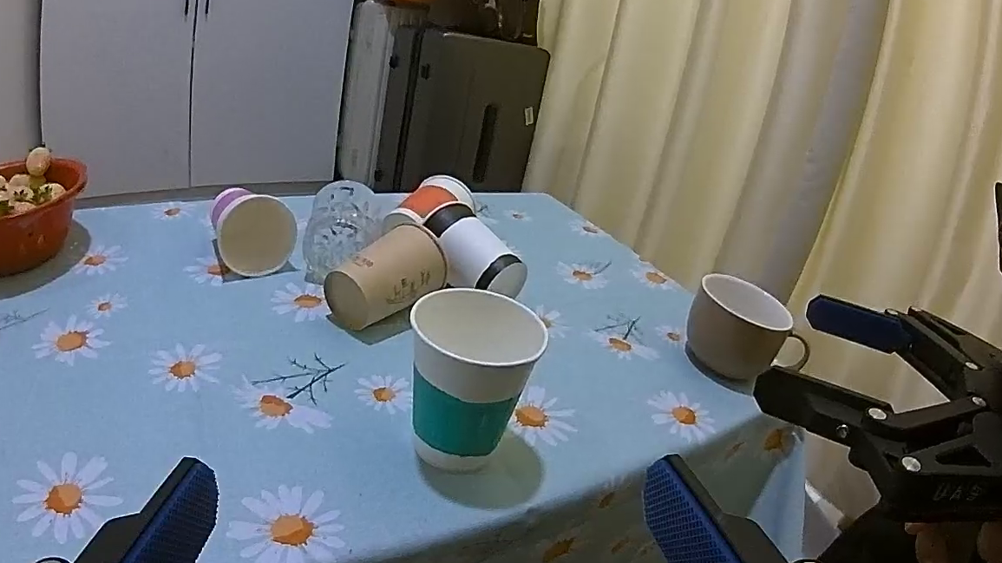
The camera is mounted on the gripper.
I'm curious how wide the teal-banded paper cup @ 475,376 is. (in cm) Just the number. 6.2
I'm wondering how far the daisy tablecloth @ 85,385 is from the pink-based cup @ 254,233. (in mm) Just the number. 204
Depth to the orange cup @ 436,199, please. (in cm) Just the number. 54.1
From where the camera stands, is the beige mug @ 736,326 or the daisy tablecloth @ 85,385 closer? daisy tablecloth
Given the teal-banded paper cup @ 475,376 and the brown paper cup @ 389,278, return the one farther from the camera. brown paper cup
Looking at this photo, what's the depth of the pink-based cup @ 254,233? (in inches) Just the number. 17.9
